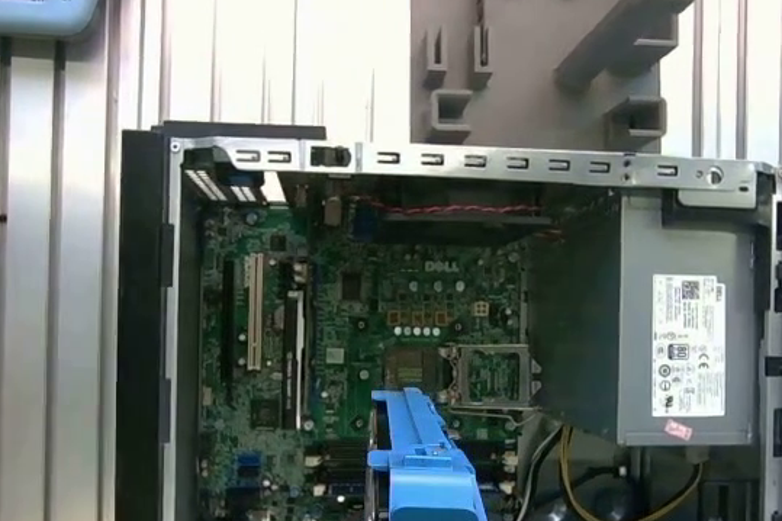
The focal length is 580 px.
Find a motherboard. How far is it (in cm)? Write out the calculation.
Location: (322, 315)
Endpoints: (202, 364), (533, 364)
Size in the image = 533 - 202 = 331 px
True size: about 24.7 cm
Distance from the camera = focal length * true size / size in the image = 580 * 24.7 / 331 = 43.3 cm
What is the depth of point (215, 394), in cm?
43.1
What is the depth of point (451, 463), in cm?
13.5
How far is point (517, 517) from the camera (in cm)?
44.8
